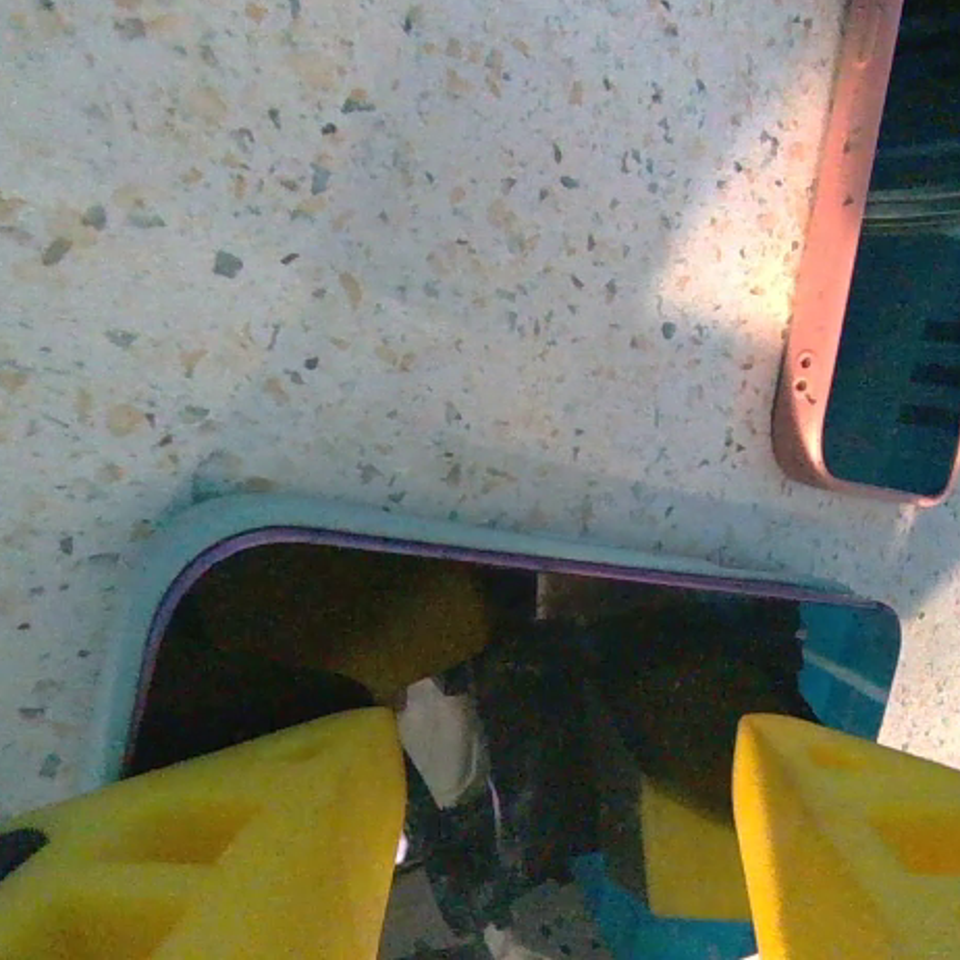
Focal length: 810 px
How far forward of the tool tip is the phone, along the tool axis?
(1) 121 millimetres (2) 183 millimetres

1

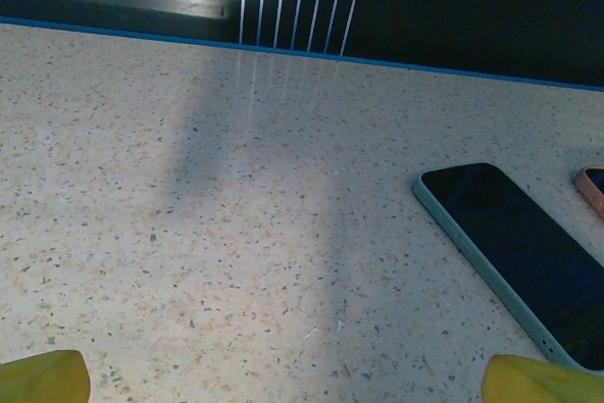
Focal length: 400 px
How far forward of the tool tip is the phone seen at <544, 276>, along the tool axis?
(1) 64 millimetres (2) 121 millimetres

2

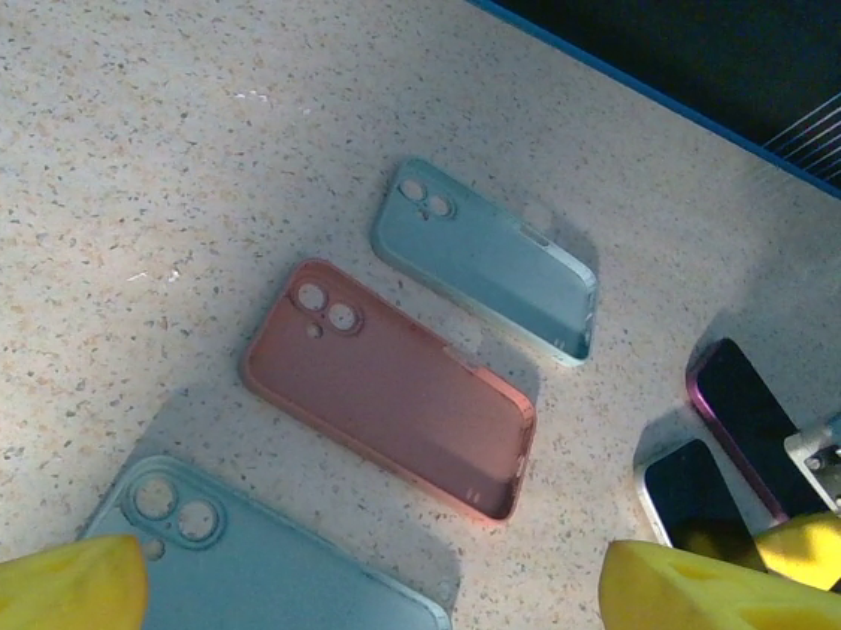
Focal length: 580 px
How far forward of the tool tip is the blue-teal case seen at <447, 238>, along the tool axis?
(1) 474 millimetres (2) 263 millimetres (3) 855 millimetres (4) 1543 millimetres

2

